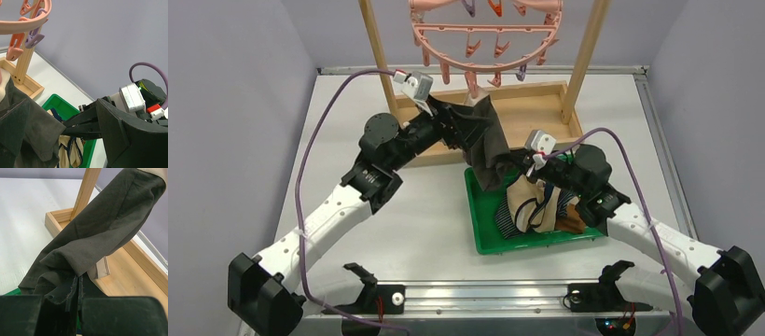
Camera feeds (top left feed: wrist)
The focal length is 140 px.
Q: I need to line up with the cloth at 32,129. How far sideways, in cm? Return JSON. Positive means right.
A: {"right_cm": -5.4}
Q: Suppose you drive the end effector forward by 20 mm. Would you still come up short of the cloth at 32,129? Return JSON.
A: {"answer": false}
